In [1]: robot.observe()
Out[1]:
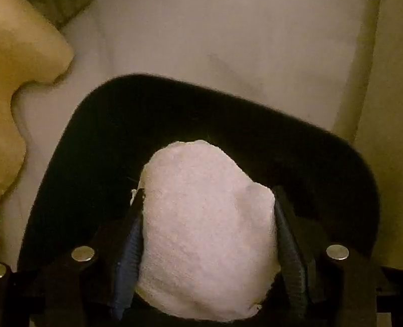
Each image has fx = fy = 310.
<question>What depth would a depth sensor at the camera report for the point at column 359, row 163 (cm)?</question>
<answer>16.1 cm</answer>
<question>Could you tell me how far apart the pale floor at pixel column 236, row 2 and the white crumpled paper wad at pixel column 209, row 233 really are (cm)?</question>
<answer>51.3 cm</answer>
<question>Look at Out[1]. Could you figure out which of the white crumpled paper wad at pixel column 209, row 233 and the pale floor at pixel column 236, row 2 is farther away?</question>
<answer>The pale floor</answer>
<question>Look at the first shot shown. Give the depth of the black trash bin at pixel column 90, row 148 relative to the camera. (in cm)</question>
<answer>22.6 cm</answer>
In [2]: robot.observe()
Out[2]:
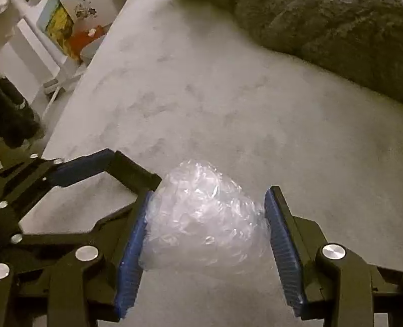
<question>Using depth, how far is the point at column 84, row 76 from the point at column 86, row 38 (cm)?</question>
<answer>132.2 cm</answer>
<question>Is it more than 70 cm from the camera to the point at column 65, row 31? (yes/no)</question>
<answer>Yes</answer>
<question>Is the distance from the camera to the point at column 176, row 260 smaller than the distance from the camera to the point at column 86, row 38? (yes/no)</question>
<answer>Yes</answer>
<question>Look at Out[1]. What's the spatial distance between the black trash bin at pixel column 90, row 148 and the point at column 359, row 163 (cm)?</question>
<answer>18.7 cm</answer>
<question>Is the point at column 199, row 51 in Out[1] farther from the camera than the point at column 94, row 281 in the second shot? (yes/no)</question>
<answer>Yes</answer>
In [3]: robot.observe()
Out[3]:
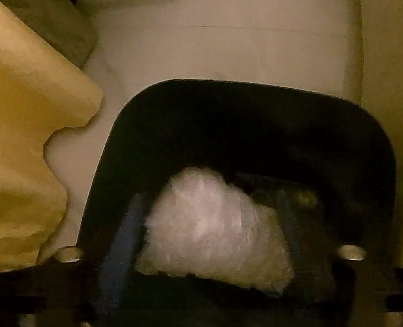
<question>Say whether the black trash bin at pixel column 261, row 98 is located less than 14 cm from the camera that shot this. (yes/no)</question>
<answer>No</answer>
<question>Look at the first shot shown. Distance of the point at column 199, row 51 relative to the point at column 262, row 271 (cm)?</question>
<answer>46.5 cm</answer>
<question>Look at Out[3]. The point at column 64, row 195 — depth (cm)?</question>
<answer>59.4 cm</answer>
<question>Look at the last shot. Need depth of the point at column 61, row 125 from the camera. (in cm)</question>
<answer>60.0 cm</answer>
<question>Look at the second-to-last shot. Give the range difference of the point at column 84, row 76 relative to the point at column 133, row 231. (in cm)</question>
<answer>34.6 cm</answer>
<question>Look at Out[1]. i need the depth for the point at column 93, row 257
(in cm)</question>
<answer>8.0 cm</answer>
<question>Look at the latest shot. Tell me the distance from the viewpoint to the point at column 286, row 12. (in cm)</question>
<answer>53.3 cm</answer>
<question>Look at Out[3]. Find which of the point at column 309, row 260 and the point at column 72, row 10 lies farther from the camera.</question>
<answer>The point at column 72, row 10</answer>
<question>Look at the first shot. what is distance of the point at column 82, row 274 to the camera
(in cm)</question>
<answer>7.4 cm</answer>
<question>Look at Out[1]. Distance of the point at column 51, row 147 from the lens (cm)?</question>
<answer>54.9 cm</answer>
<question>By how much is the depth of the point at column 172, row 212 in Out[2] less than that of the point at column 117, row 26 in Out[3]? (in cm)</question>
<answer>54.8 cm</answer>
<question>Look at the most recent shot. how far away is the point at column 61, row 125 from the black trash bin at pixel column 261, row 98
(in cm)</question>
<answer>50.9 cm</answer>
